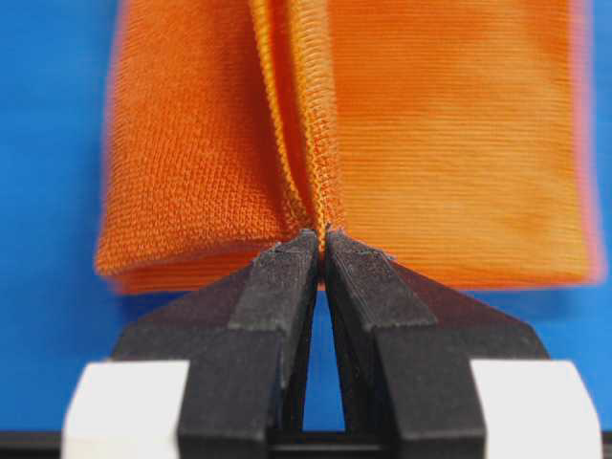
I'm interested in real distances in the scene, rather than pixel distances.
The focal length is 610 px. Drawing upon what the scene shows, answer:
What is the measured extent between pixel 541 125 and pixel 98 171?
0.525ft

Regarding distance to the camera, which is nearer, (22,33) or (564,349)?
(564,349)

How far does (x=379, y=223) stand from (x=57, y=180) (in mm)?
123

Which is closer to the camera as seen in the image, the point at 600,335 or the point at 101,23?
the point at 600,335

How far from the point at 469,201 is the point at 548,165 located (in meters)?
0.030

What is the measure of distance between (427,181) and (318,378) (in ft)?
0.247

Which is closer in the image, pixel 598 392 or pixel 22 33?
pixel 598 392

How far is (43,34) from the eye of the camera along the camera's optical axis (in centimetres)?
24.7

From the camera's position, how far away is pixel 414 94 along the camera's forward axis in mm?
209

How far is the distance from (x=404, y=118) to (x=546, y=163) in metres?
0.049

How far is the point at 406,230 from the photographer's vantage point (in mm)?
195

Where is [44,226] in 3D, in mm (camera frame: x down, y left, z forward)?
(1, 93, 226)

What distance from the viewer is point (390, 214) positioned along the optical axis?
0.642ft

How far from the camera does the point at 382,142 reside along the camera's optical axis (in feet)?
0.669

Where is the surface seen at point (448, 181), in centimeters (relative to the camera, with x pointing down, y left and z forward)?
(-1.4, -5.0, 19.8)

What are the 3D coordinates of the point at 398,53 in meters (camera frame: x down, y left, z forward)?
(-0.060, -0.037, 0.214)

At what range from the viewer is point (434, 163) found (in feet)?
0.657

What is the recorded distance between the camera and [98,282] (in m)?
0.219

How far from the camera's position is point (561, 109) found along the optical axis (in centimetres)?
20.6

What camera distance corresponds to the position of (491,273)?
0.614 ft

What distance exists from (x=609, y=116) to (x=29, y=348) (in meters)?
0.224
